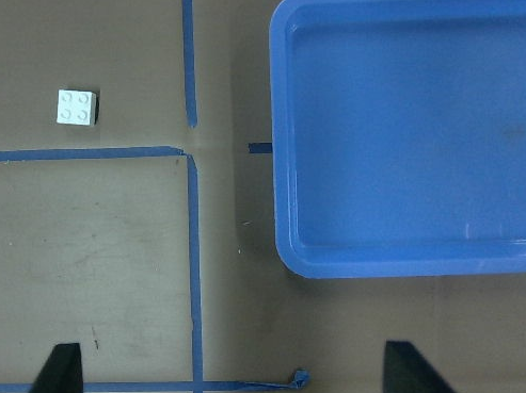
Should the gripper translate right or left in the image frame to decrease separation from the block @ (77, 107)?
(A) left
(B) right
A
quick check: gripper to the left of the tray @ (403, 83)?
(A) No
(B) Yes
B
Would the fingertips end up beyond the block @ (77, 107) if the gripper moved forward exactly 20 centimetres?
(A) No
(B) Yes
A
